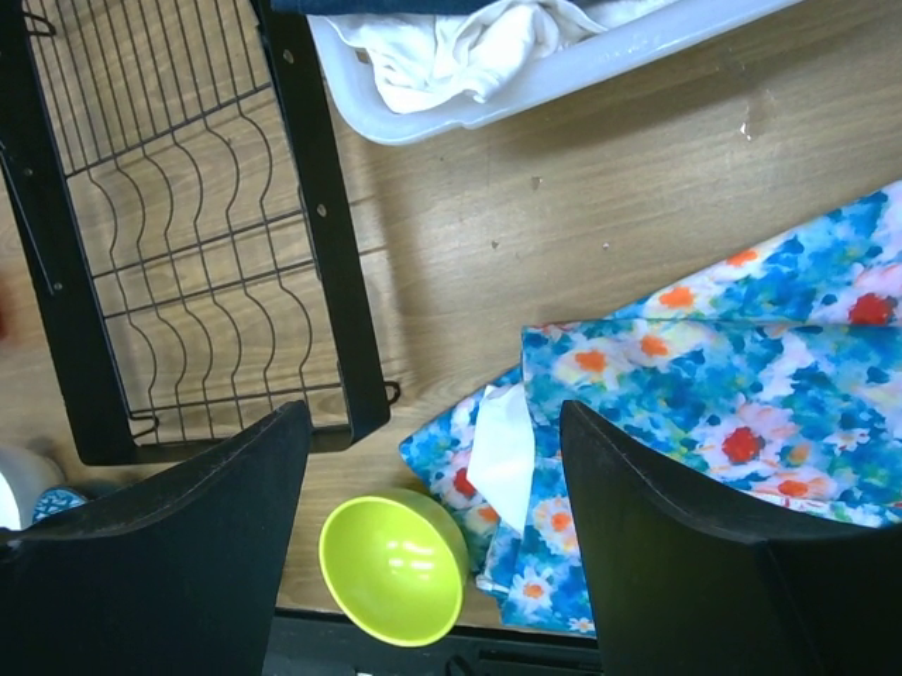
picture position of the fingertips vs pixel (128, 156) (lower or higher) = lower
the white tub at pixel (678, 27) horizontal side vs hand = right
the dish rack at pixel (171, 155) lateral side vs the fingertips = left
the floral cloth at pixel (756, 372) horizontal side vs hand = right
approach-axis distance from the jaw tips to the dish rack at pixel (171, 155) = 33.8 cm
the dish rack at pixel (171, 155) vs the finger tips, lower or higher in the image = higher
